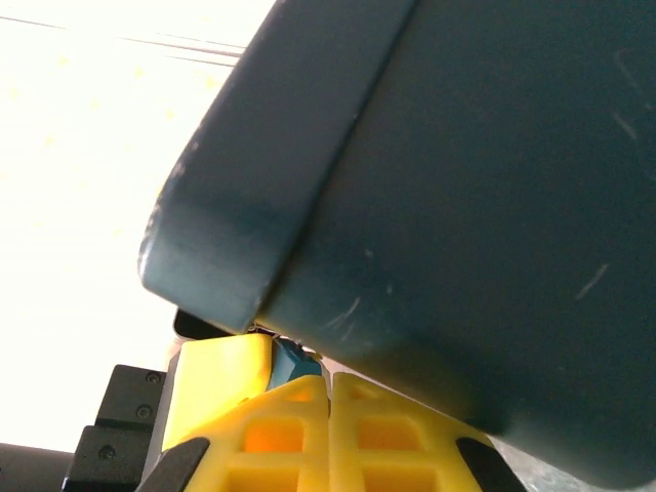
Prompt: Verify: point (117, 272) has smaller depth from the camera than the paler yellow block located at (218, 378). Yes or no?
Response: no

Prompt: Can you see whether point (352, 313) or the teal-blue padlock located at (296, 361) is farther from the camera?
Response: the teal-blue padlock located at (296, 361)

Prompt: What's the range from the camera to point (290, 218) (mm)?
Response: 57 millimetres

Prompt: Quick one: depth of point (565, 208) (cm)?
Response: 6.0 centimetres

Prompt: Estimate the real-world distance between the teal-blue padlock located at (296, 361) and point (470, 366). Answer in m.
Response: 0.061 metres

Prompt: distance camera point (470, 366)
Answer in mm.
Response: 62 millimetres

